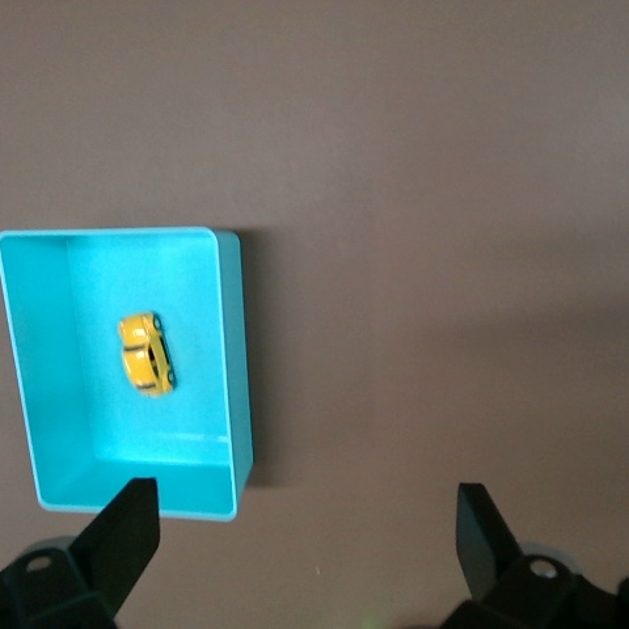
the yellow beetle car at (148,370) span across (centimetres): 5
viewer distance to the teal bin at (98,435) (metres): 0.67
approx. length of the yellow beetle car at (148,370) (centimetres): 10
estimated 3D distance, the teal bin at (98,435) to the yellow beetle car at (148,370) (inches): 6
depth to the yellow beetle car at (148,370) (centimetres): 60
